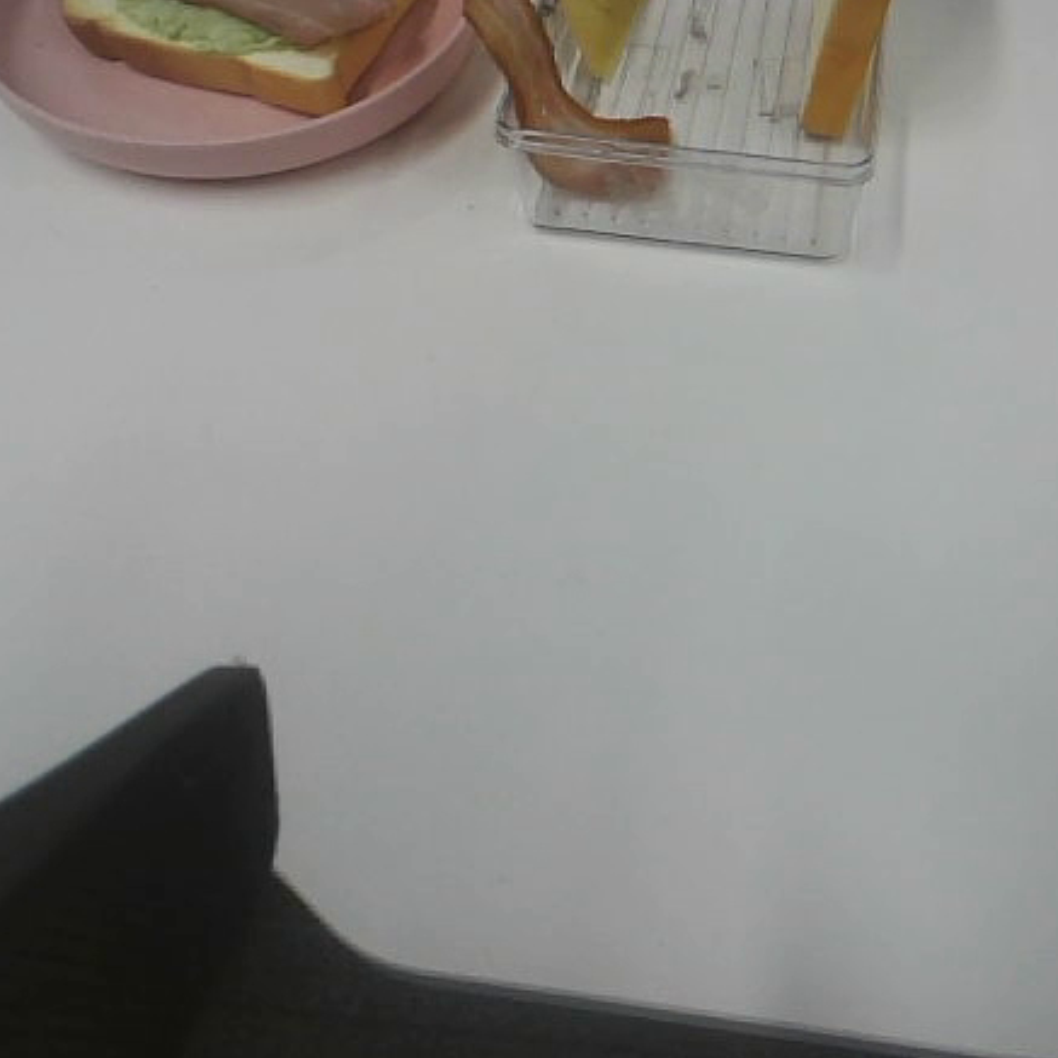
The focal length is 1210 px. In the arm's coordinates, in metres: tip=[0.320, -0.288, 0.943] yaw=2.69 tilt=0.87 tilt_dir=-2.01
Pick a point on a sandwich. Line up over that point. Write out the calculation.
Sandwich: at (250, 3)
Going straight down, the gripper lands at: (706, 972)
Gap right in the picture: about -0.170 m
Gap up in the picture: about 0.344 m
Picture right, in the arm's axes = (cos(yaw), sin(yaw)) = (cos(2.69), sin(2.69)) = (-0.900, 0.436)
Picture up, in the arm's axes = (-sin(yaw), cos(yaw)) = (-0.436, -0.900)
Move = gap right * picture right + gap up * picture up = -0.170 * (-0.900, 0.436) + 0.344 * (-0.436, -0.900) = (0.003, -0.384) m
New position = tip + move = (0.320, -0.288) + (0.003, -0.384) = (0.323, -0.672) m
Length of the move = sqrt(0.003^2 + (-0.384)^2) = 0.384 m
Lined up already (within 0.02 m)? 0.384 >= 0.02, so no
